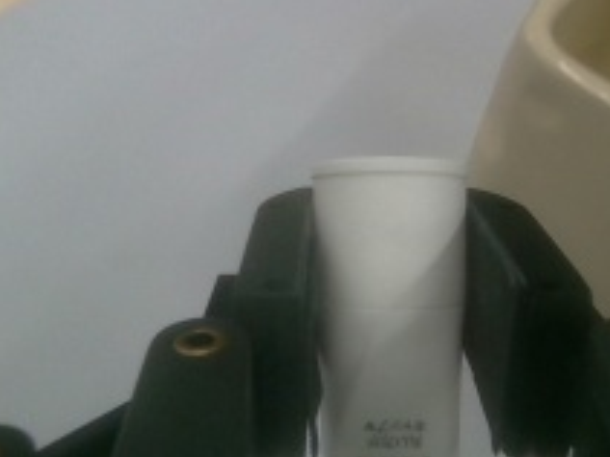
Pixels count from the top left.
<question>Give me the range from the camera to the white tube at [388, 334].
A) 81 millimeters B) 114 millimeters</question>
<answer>A)</answer>
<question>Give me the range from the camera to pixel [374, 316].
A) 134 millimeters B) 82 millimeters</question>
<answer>B)</answer>
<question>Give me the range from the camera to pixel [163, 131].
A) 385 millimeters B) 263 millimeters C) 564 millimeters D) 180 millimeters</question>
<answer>B)</answer>
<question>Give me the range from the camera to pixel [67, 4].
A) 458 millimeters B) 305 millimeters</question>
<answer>B)</answer>
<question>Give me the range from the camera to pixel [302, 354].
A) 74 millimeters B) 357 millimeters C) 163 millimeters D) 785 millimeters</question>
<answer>A)</answer>
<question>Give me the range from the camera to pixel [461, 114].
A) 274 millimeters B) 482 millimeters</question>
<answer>A)</answer>
